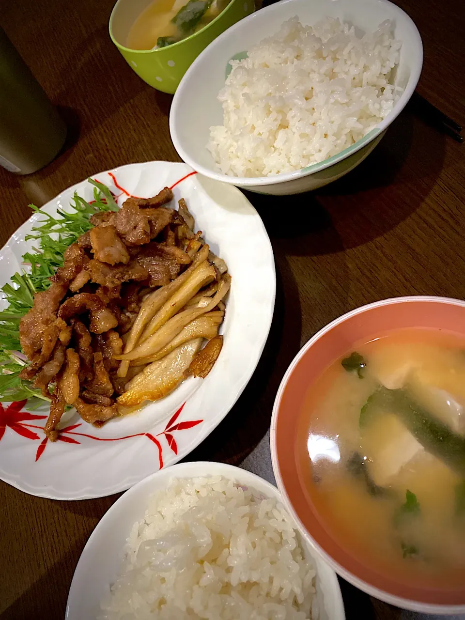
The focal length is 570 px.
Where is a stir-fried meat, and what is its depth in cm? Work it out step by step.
Pixel: (114, 306)
Opposite edges: (45, 433), (188, 211)
Apparent span = sqrt((188 - 45)**2 + (433 - 211)**2) = 264 px
Actual span ~ 16.9 cm
Depth = focal length * actual span / apparent span = 570 * 16.9 / 264 = 36.5 cm
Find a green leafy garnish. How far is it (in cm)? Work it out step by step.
Pixel: (364, 475)
Opposite edges: (350, 457), (380, 495)
Apparent span = sqrt((380 - 350)**2 + (495 - 457)**2) = 48 px
Actual span ~ 2.4 cm
Depth = focal length * actual span / apparent span = 570 * 2.4 / 48 = 28.5 cm
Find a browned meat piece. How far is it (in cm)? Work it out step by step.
Pixel: (41, 325)
Opposite edges: (34, 367), (54, 283)
Apparent span = sqrt((54 - 34)**2 + (367 - 283)**2) = 86 px
Actual span ~ 5.5 cm
Depth = focal length * actual span / apparent span = 570 * 5.5 / 86 = 36.5 cm
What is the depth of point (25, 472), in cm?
34.3
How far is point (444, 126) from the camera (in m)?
0.358
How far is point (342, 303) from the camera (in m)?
0.341
